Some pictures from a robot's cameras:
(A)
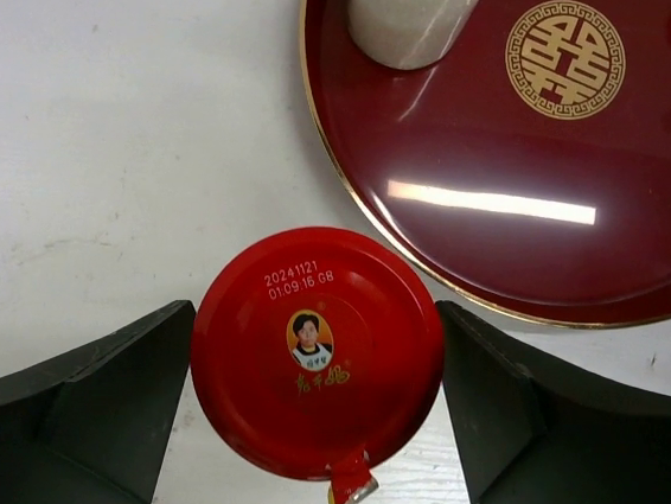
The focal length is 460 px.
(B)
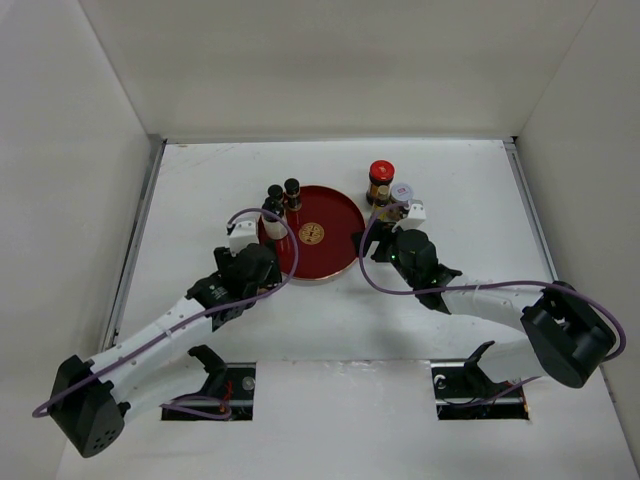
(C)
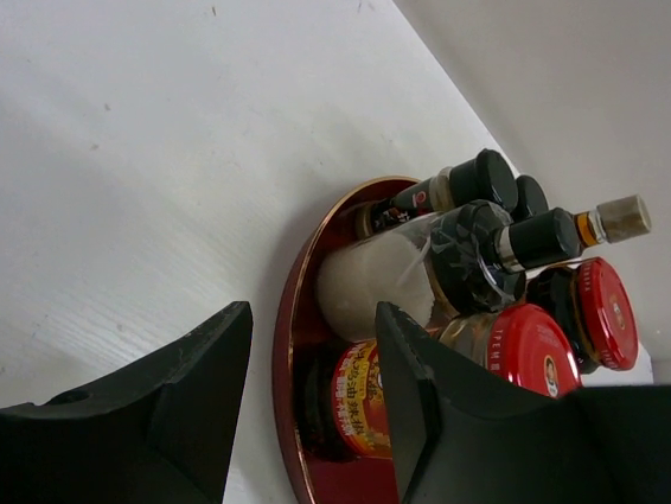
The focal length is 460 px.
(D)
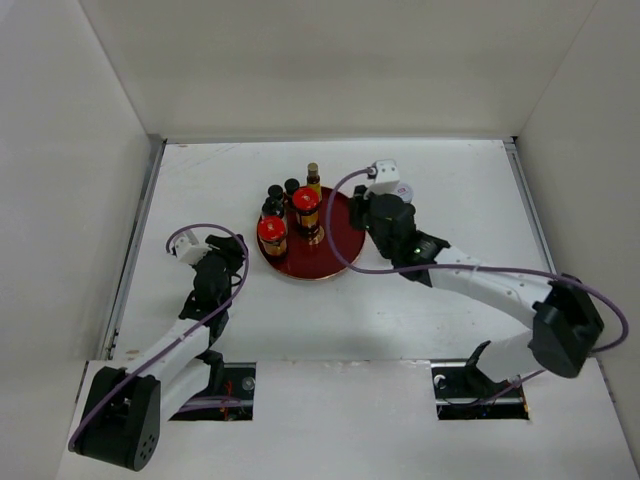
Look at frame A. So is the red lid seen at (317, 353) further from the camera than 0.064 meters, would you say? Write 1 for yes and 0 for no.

1

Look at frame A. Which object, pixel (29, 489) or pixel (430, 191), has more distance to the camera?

pixel (430, 191)

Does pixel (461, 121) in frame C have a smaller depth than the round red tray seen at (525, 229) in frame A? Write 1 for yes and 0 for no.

0

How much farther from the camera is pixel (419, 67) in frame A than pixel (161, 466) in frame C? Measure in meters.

0.185

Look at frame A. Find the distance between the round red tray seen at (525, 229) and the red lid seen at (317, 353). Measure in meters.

0.185

